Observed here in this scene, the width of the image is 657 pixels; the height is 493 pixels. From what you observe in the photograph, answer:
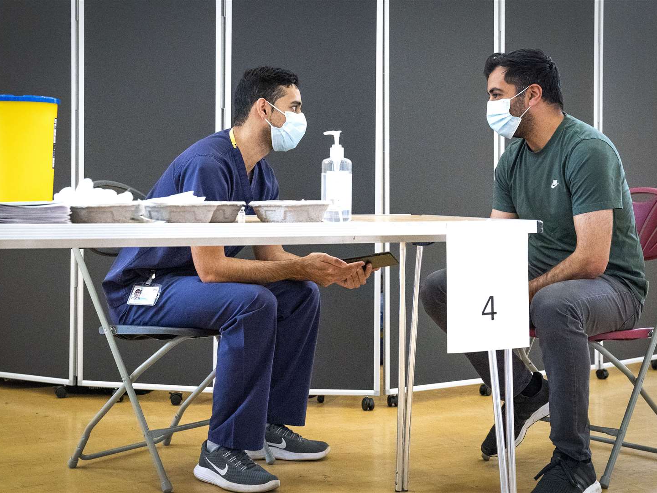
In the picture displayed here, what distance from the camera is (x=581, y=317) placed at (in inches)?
166

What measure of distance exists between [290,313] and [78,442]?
3.76 ft

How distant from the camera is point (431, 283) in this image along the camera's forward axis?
4955 mm

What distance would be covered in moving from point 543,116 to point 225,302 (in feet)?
4.09

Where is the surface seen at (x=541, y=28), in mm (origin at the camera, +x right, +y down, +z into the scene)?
(1045, -1069, 7528)

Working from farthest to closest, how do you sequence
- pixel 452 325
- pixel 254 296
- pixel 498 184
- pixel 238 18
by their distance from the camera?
1. pixel 238 18
2. pixel 498 184
3. pixel 254 296
4. pixel 452 325

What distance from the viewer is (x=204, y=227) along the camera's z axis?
116 inches

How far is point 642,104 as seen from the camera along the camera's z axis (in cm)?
837

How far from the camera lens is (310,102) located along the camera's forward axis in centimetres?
693

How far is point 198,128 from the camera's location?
23.0ft

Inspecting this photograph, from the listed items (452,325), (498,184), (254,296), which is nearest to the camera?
(452,325)

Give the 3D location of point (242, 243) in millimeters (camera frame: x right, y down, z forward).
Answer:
(-179, -7, 3183)

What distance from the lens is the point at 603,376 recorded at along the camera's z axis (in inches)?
314

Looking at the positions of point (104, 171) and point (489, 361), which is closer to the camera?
point (489, 361)

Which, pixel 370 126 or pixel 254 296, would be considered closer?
pixel 254 296

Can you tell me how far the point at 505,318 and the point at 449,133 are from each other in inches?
144

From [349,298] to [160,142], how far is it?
112 centimetres

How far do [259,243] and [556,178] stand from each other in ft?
5.91

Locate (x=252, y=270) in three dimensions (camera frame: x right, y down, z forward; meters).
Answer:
(-0.23, 0.07, 4.66)

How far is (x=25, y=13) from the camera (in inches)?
284

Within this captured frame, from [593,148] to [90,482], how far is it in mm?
1860

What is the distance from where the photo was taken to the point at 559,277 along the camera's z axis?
451cm

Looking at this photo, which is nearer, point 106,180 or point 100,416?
point 100,416
